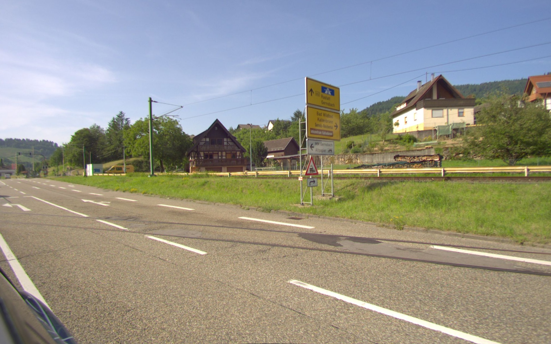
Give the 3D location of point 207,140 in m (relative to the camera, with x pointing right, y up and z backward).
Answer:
(-11.26, 5.21, -50.81)

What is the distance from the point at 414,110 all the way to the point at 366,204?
5065 cm

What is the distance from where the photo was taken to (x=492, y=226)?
22.2 feet

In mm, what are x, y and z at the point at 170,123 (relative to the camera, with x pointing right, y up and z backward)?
(-20128, 9307, -57137)

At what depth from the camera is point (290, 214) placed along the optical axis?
1022cm

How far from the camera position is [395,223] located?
7.80 m

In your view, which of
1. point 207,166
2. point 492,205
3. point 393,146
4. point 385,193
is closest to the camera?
point 492,205

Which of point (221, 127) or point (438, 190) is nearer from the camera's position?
point (438, 190)

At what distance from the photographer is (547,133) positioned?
847 inches

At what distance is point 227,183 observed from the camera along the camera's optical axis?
58.0ft

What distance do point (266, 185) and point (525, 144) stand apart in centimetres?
2302

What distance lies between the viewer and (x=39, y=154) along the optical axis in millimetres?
70902

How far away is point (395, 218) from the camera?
26.4 feet

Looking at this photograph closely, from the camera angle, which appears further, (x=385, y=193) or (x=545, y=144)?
(x=545, y=144)

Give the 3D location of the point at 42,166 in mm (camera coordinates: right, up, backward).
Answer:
(-56834, 1100, -71124)

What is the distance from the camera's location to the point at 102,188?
27.1 metres

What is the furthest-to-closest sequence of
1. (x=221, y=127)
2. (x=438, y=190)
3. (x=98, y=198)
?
(x=221, y=127)
(x=98, y=198)
(x=438, y=190)

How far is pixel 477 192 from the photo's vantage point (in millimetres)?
9537

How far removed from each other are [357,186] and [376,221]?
4358mm

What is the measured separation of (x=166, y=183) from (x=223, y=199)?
998cm

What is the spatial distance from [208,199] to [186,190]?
4845 mm

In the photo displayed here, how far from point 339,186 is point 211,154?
134 feet

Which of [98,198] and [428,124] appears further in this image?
[428,124]
